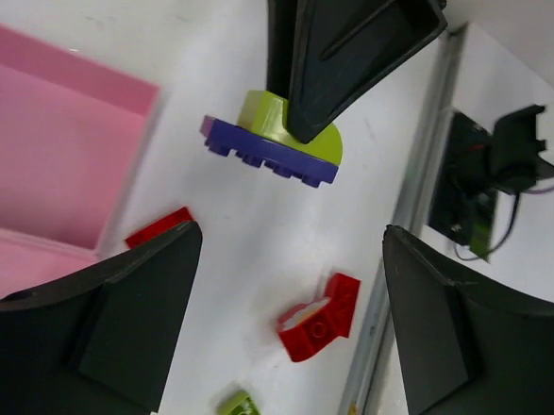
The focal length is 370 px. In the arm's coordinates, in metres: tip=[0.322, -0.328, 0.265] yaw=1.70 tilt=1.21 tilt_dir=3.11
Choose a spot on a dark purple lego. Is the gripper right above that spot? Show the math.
Dark purple lego: at (288, 162)
Where the gripper would land: (200, 273)
Gap right in the picture ≈ 0.004 m
Gap up in the picture ≈ 0.035 m
Picture right, in the arm's axes = (cos(yaw), sin(yaw)) = (cos(1.70), sin(1.70)) = (-0.129, 0.992)
Picture up, in the arm's axes = (-sin(yaw), cos(yaw)) = (-0.992, -0.129)
Move = gap right × picture right + gap up × picture up = 0.004 × (-0.129, 0.992) + 0.035 × (-0.992, -0.129) = (-0.035, -0.001) m
New position = tip + move = (0.322, -0.328) + (-0.035, -0.001) = (0.287, -0.329) m
Distance to move = √((-0.035)² + (-0.001)²) = 0.035 m
Lined up (within 0.02 m)? 0.035 ≥ 0.02, so no
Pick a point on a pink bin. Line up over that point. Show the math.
Pink bin: at (74, 113)
Where the gripper would land: (200, 273)
Gap right in the picture ≈ -0.132 m
Gap up in the picture ≈ 0.142 m
Picture right, in the arm's axes = (cos(yaw), sin(yaw)) = (cos(1.70), sin(1.70)) = (-0.129, 0.992)
Picture up, in the arm's axes = (-sin(yaw), cos(yaw)) = (-0.992, -0.129)
Move = gap right × picture right + gap up × picture up = -0.132 × (-0.129, 0.992) + 0.142 × (-0.992, -0.129) = (-0.124, -0.149) m
New position = tip + move = (0.322, -0.328) + (-0.124, -0.149) = (0.198, -0.477) m
Distance to move = √((-0.124)² + (-0.149)²) = 0.194 m
Already lined up (within 0.02 m)? 0.194 ≥ 0.02, so no
